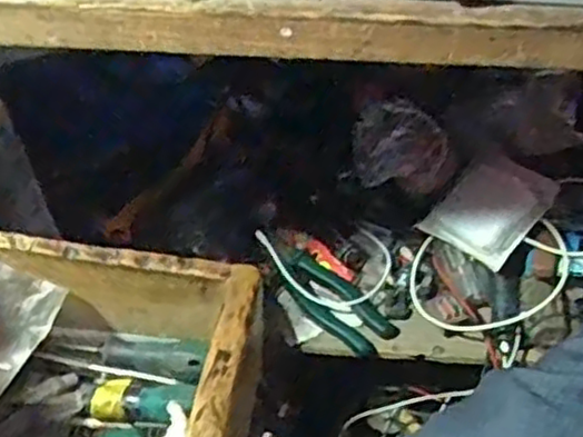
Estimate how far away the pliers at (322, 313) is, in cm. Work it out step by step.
Edges: (260, 234), (396, 336)
Real size across the view ≈ 17.3 cm
Apparent size = sqrt((396 - 260)^2 + (336 - 234)^2) = 170 px
Focal length ≈ 770 px
Distance from the camera = focal length * real size / apparent size = 770 * 17.3 / 170 = 78.4 cm
